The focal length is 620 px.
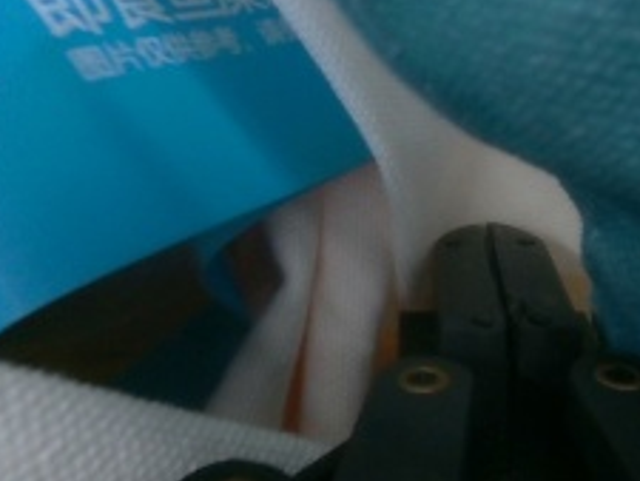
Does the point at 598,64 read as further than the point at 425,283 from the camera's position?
No

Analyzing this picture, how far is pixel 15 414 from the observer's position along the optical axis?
6.8 cm

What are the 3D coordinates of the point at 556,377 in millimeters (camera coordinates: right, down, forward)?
(30, 17, 75)

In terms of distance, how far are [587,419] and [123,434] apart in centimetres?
4.9

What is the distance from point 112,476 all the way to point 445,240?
0.212ft

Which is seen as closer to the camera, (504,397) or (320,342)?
(504,397)

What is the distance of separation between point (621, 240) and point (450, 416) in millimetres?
27

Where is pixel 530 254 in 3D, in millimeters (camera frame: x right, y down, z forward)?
(34, 2, 96)

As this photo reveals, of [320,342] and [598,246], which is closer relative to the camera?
[598,246]

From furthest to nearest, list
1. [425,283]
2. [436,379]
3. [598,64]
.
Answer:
[425,283]
[436,379]
[598,64]

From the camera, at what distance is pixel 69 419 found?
0.225 feet

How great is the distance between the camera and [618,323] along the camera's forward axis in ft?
0.235

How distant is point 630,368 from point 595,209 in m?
0.019

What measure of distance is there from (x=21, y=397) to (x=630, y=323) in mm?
67

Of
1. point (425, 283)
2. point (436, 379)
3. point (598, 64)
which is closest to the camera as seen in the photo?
point (598, 64)

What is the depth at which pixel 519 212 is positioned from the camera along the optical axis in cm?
12.8

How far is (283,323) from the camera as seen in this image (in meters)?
0.124

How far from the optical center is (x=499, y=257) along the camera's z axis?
0.095 meters

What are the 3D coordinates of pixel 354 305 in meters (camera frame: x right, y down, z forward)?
(0.007, 0.012, 0.119)

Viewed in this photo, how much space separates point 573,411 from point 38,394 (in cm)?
5.6

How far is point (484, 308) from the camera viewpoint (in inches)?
3.19

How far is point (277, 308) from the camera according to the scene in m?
0.125

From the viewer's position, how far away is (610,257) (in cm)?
6.7
